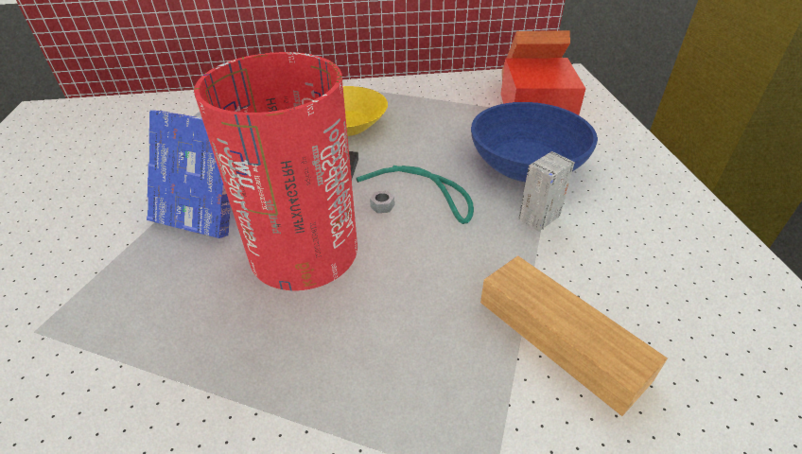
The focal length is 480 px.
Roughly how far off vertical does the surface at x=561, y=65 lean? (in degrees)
90
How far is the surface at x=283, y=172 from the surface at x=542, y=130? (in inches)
17
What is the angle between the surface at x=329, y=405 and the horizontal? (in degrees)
0
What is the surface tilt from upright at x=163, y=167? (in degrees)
29
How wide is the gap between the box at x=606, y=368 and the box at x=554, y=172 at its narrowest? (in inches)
3
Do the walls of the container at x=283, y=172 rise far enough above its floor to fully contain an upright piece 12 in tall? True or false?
false
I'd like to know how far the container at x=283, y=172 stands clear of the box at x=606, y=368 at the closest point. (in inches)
6
